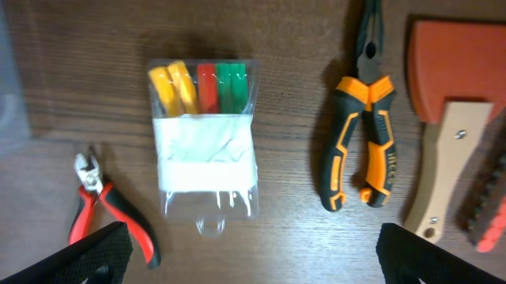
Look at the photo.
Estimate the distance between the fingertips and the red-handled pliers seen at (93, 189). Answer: 5.9 inches.
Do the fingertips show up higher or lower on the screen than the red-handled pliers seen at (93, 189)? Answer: Lower.
